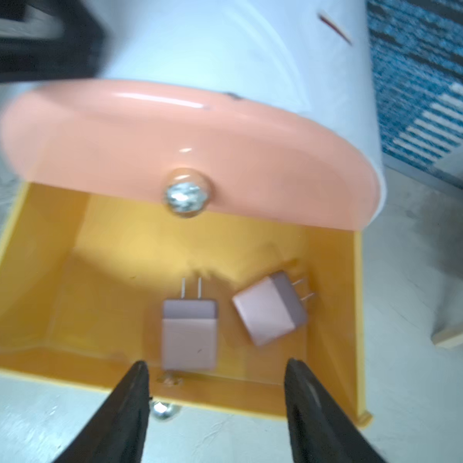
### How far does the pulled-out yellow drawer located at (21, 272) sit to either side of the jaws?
Left by 128 mm

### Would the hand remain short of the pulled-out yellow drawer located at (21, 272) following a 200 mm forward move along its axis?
No

